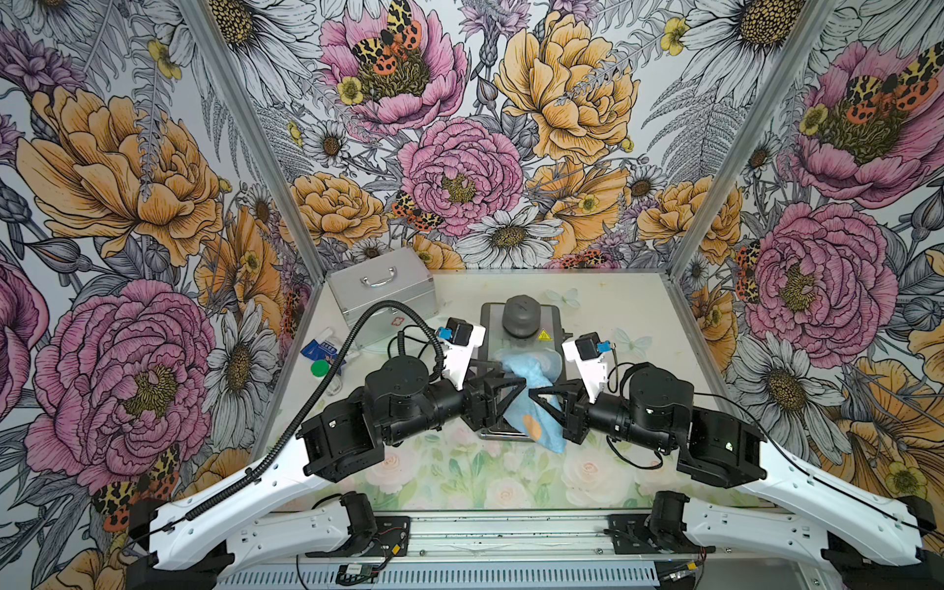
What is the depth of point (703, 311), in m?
1.132
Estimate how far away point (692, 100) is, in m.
0.870
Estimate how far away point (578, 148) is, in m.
0.957
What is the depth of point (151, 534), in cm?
40.4
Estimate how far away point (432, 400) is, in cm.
49.6
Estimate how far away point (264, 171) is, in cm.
95.1
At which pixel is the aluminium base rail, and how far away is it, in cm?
(481, 536), 76.9 cm
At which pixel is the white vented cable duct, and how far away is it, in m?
(318, 576), 0.714 m
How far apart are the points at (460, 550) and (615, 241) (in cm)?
94.9
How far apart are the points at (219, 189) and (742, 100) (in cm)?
119.5
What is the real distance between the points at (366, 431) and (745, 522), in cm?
58.8
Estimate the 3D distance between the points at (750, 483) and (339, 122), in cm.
103.5
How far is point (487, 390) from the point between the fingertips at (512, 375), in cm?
9.2
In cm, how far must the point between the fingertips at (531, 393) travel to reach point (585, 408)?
10.9
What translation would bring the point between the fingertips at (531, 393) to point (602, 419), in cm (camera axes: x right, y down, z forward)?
8.7, 1.7, -8.5
